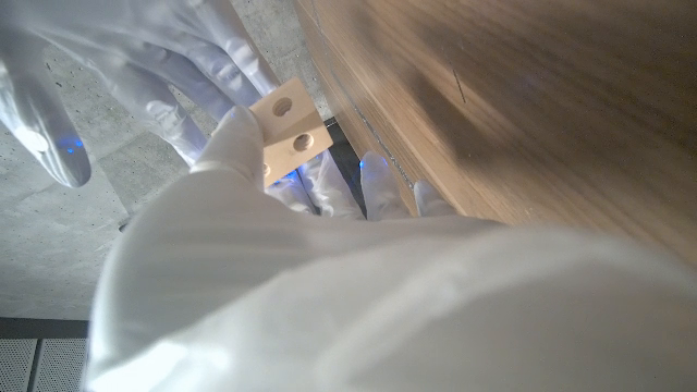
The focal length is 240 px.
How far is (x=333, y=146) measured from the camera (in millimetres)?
791

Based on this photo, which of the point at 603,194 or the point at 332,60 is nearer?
the point at 603,194

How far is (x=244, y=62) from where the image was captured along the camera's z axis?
17.6 cm

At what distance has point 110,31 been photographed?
140mm

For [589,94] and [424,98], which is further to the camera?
[424,98]

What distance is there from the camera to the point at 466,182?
21.0cm

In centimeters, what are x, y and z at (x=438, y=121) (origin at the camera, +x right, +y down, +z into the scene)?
(8.2, -6.4, 20.8)

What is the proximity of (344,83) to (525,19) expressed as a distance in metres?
0.391

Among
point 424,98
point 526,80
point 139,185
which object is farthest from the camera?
point 139,185

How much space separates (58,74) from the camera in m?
0.522

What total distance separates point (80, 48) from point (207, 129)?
0.685 metres

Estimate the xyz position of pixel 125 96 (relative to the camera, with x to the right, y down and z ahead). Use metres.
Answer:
(-0.142, -0.064, 0.159)

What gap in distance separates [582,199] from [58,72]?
0.867 metres

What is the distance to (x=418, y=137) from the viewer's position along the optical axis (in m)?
0.261

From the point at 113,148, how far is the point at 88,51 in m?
0.729

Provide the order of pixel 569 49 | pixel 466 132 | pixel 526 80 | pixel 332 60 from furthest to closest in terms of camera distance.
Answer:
pixel 332 60
pixel 466 132
pixel 526 80
pixel 569 49

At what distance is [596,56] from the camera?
3.42 inches

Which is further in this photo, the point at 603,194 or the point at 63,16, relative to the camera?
the point at 63,16

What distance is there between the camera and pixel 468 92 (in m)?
0.158

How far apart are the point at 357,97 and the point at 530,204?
330 millimetres

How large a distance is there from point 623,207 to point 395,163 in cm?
28.8

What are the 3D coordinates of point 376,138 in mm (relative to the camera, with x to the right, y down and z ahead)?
(58, -103, 427)

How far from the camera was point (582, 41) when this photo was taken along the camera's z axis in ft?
0.292
